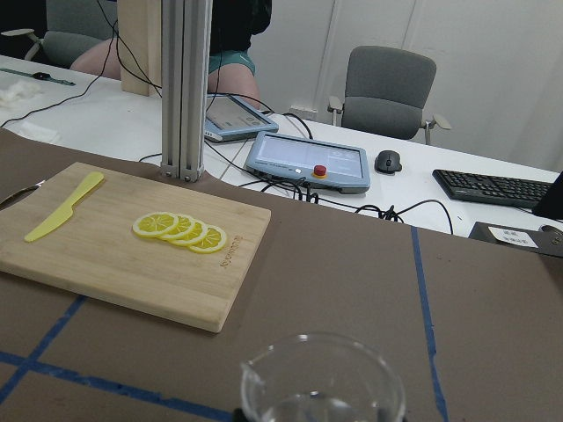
1. What's the z-distance of the surface at x=296, y=179 from the camera?
(A) 70.3 in
(B) 36.7 in
B
2. What's the z-distance of the surface at x=71, y=203 from the camera?
(A) 10.4 in
(B) 22.0 in
B
3. What's the z-distance of the surface at x=137, y=363 from the camera?
(A) 45.1 in
(B) 15.6 in
(C) 26.5 in
B
4. What's the z-distance of the surface at x=32, y=123 from the camera?
(A) 4.5 in
(B) 9.4 in
(C) 40.3 in
(D) 19.5 in
C
5. What's the z-distance of the surface at x=456, y=99 from the camera?
(A) 197.5 in
(B) 95.6 in
(C) 46.2 in
B
6. What's the z-distance of the surface at x=486, y=134 from the camera?
(A) 98.5 in
(B) 189.8 in
A
7. What distance is the surface at x=313, y=222 from the camera at?
(A) 25.5 in
(B) 11.1 in
(C) 16.8 in
A
